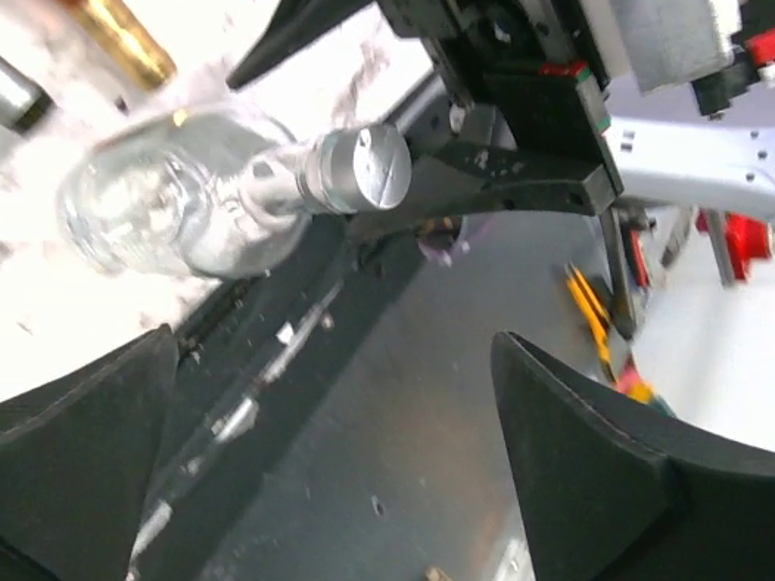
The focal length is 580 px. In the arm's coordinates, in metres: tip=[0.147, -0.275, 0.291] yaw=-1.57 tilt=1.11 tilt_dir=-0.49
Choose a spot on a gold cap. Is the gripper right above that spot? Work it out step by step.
Gold cap: at (103, 14)
Going straight down, the gripper lands at: (33, 315)
Error right in the image: about 0.020 m
Error up in the image: about 0.176 m
Image right, in the arm's axes = (cos(yaw), sin(yaw)) = (cos(-1.57), sin(-1.57)) = (0.001, -1.000)
Image up, in the arm's axes = (-sin(yaw), cos(yaw)) = (1.000, 0.001)
Move = error right * image right + error up * image up = 0.020 * (0.001, -1.000) + 0.176 * (1.000, 0.001) = (0.176, -0.020) m
Goal = tip + move = (0.147, -0.275) + (0.176, -0.020) = (0.323, -0.295) m
Distance to move = sqrt(0.176^2 + (-0.020)^2) = 0.177 m
Lined up (within 0.02 m)? 0.177 >= 0.02, so no
